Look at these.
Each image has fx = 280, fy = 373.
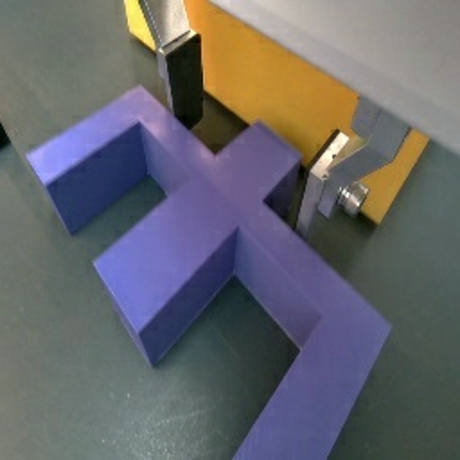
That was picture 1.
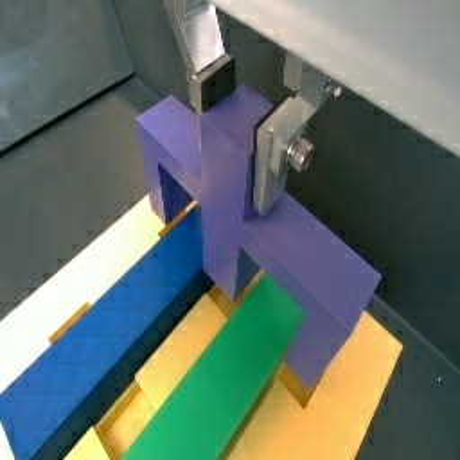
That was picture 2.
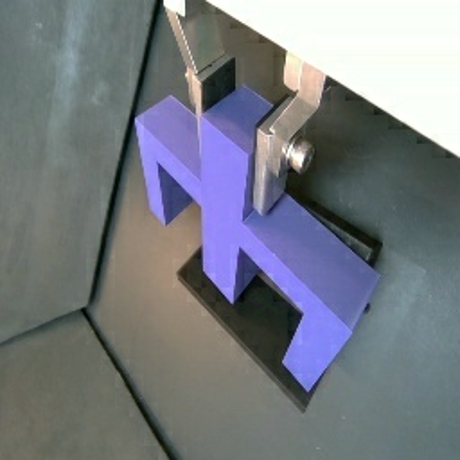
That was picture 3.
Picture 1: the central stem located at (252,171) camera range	5.3 inches
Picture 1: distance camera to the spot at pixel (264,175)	5.3 inches
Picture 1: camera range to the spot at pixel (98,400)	4.5 inches
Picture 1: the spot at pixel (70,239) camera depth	5.9 inches
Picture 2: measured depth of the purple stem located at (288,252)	5.5 inches
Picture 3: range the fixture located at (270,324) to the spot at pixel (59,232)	10.7 inches
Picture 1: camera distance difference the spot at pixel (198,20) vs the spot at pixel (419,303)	1.6 inches
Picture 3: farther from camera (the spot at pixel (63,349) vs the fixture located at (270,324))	the spot at pixel (63,349)
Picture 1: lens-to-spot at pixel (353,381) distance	3.6 inches
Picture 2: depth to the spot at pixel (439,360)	10.2 inches
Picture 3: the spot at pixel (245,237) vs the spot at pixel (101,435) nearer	the spot at pixel (245,237)
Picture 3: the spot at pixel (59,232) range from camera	13.2 inches
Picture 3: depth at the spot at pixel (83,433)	11.9 inches
